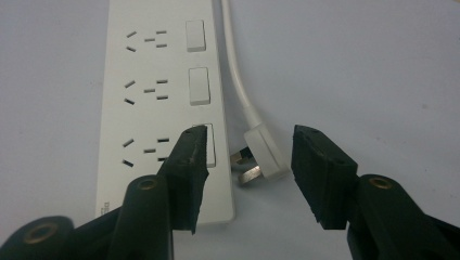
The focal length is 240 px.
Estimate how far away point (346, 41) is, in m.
0.207
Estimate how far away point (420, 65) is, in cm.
19.9
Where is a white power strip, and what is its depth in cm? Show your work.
Location: (163, 85)
Edges: (102, 112), (224, 112)
Apparent span = 224 - 102 = 122 px
Actual span ≈ 8.5 cm
Depth = focal length * actual span / apparent span = 240 * 8.5 / 122 = 16.7 cm
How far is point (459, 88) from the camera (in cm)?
19.2
